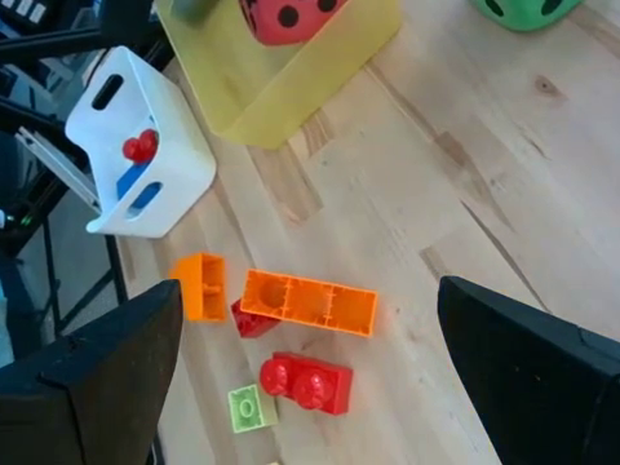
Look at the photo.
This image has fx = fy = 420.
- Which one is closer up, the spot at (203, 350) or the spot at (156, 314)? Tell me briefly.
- Closer: the spot at (156, 314)
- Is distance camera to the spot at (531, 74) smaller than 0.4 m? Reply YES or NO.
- YES
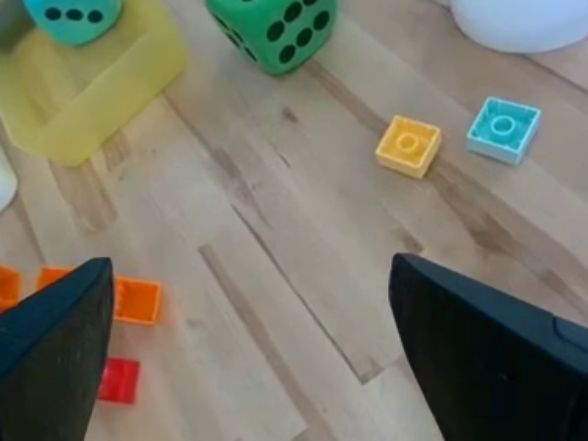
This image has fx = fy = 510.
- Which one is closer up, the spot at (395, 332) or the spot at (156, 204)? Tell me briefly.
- Closer: the spot at (395, 332)
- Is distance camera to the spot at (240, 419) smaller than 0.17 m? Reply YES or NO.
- NO
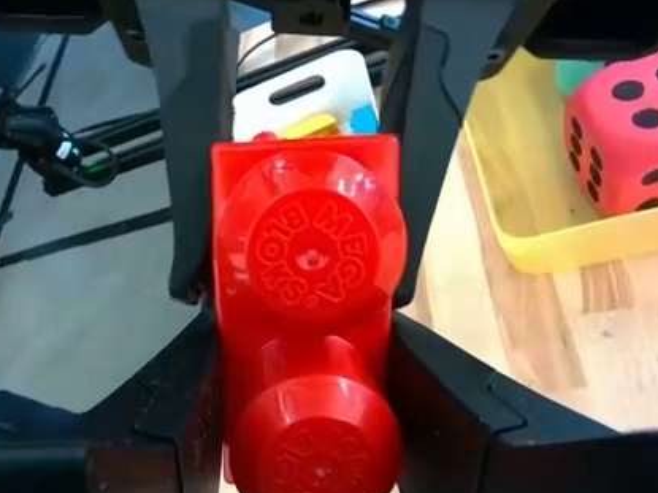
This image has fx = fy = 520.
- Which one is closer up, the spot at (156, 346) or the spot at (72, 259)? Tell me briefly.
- Closer: the spot at (156, 346)
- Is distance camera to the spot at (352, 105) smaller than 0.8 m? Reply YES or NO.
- YES
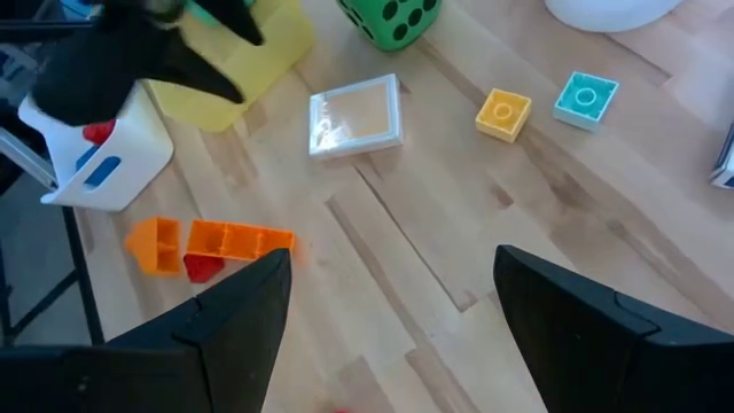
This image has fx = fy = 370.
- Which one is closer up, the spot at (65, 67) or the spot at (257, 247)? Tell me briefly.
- Closer: the spot at (65, 67)
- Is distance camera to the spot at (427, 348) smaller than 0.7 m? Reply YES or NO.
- YES
